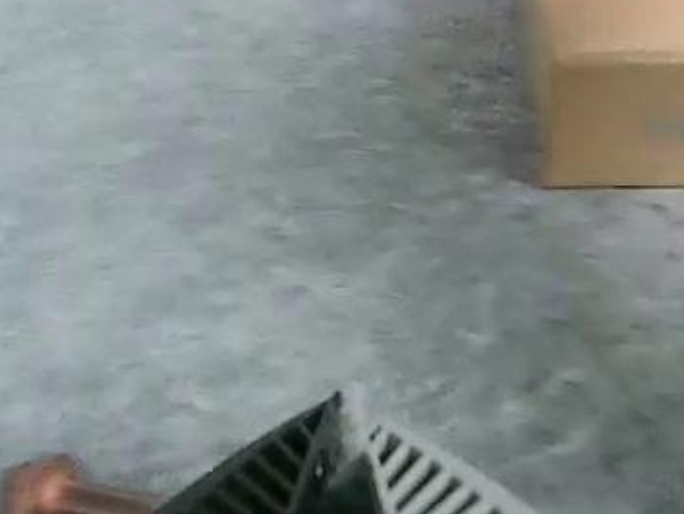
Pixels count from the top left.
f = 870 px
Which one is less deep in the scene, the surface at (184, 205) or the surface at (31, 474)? The surface at (31, 474).
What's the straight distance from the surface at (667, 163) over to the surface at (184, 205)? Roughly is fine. 150 millimetres.
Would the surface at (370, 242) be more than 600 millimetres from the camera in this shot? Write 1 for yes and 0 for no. 0
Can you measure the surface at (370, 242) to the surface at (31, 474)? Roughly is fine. 112 millimetres.
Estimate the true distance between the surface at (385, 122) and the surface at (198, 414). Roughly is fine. 121 millimetres.
